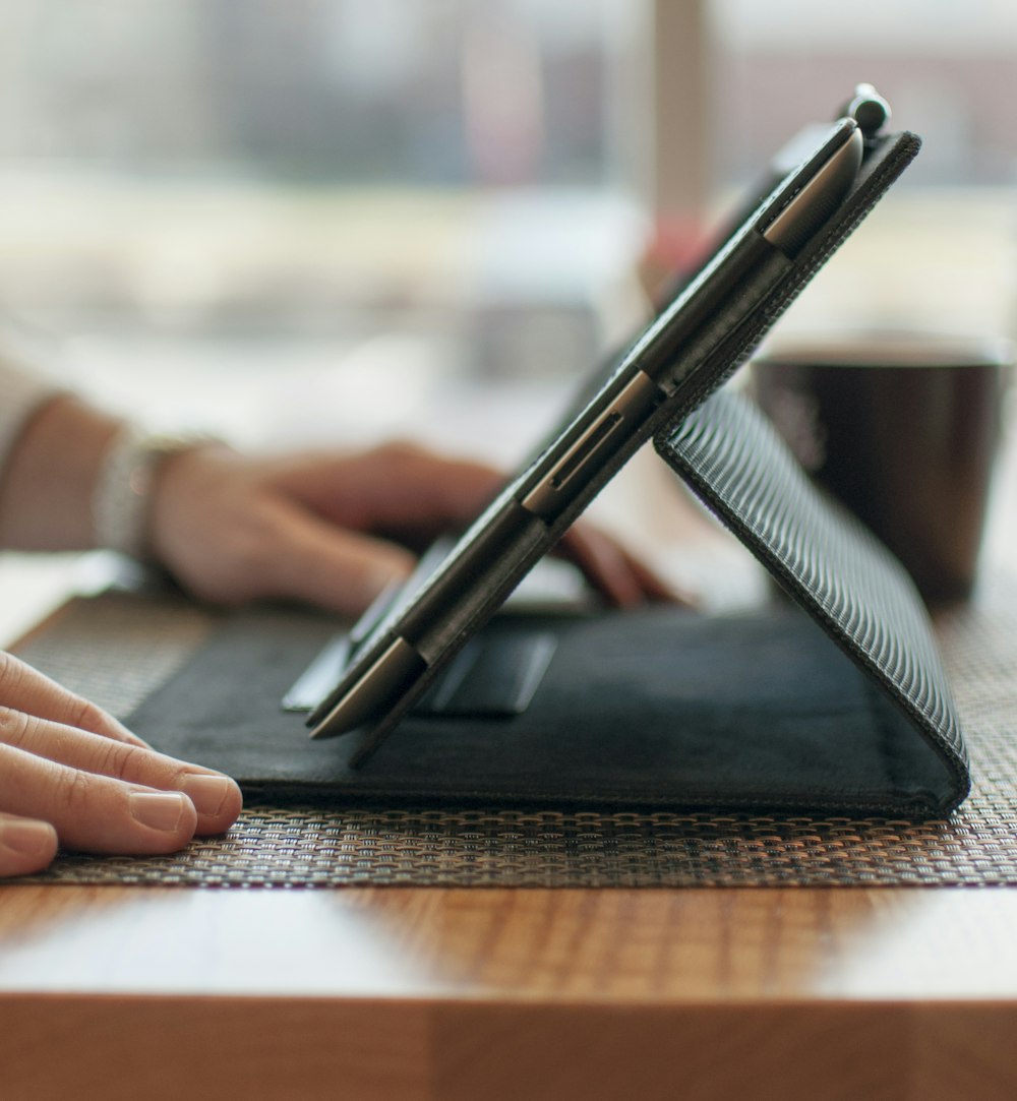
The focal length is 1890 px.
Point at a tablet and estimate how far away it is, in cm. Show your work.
Location: (607, 428)
Opposite edges: (320, 737), (881, 137)
Size in pixels = sqrt((881 - 320)^2 + (737 - 137)^2) = 821 px
True size ≈ 20.1 cm
Depth = focal length * true size / size in pixels = 1890 * 20.1 / 821 = 46.3 cm
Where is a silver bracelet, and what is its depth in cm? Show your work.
Location: (132, 487)
Opposite edges: (105, 547), (156, 434)
Size in pixels = sqrt((156 - 105)^2 + (547 - 434)^2) = 124 px
True size ≈ 4.7 cm
Depth = focal length * true size / size in pixels = 1890 * 4.7 / 124 = 71.6 cm
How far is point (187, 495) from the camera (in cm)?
69.9
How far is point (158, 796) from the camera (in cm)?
47.3
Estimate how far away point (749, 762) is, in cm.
50.2
